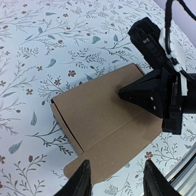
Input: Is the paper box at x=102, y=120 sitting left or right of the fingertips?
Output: left
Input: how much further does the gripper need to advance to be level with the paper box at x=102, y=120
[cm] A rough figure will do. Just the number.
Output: 11
